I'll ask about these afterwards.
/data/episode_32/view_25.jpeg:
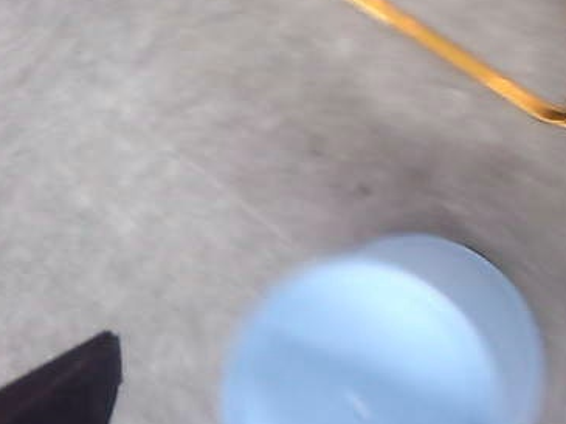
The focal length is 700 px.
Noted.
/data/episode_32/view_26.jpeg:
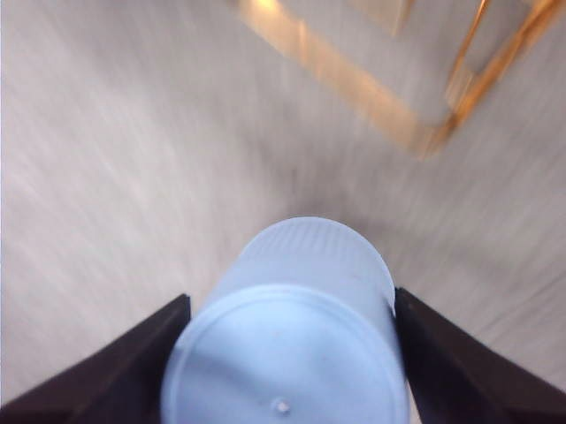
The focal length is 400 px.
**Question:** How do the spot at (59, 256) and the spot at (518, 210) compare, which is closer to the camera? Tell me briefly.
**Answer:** The spot at (518, 210), it seems.

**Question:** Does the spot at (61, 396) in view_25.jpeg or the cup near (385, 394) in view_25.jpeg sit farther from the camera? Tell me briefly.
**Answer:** It would be the cup near (385, 394) in view_25.jpeg.

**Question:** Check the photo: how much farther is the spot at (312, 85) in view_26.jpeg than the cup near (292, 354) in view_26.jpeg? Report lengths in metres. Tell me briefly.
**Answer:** It's 0.145 m farther away.

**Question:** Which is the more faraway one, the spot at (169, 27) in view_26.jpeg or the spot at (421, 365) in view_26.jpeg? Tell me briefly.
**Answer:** I'd go with the spot at (169, 27) in view_26.jpeg.

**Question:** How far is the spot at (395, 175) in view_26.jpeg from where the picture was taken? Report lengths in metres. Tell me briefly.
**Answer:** 0.228 m, roughly.

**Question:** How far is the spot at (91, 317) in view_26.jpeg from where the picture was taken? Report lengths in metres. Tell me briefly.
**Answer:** About 0.255 m from the camera.

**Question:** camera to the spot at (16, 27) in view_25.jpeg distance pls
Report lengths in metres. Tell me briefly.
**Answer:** It's 0.302 m away.

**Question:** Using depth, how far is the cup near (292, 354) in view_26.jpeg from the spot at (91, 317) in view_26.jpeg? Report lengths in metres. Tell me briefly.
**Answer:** They're about 0.213 m apart.

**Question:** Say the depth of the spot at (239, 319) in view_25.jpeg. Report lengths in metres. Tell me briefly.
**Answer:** Roughly 0.259 m from the viewpoint.

